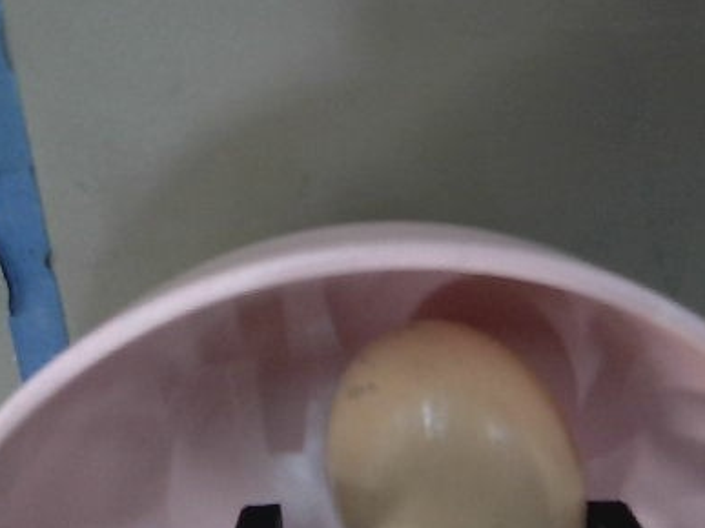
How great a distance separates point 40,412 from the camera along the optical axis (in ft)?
0.364

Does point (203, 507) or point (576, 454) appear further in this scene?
point (203, 507)

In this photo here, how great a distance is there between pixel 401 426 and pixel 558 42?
0.071 metres

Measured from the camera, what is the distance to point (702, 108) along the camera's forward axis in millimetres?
150

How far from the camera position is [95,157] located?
0.147 metres

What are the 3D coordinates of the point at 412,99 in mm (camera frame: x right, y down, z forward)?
(10, -29, 146)

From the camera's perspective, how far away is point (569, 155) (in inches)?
5.96

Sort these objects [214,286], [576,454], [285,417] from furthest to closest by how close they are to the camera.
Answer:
[285,417], [576,454], [214,286]

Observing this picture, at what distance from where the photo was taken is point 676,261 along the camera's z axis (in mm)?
160

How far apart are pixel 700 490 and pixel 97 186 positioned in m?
0.114

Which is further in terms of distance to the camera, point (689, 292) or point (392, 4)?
point (689, 292)

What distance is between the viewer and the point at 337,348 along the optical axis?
0.152 meters

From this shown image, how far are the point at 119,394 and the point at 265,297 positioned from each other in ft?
0.092

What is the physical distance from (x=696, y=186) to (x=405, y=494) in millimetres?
79

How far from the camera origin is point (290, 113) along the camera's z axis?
146 mm

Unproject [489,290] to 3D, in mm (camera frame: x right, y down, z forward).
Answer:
(23, 4, 144)

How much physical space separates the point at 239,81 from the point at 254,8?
0.040 ft

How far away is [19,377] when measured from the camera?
16.2 centimetres

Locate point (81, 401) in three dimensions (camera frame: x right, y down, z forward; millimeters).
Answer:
(-40, 20, 126)

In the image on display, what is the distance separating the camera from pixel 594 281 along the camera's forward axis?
10.1 cm

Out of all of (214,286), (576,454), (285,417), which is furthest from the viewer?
(285,417)

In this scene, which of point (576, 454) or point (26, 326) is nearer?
point (576, 454)
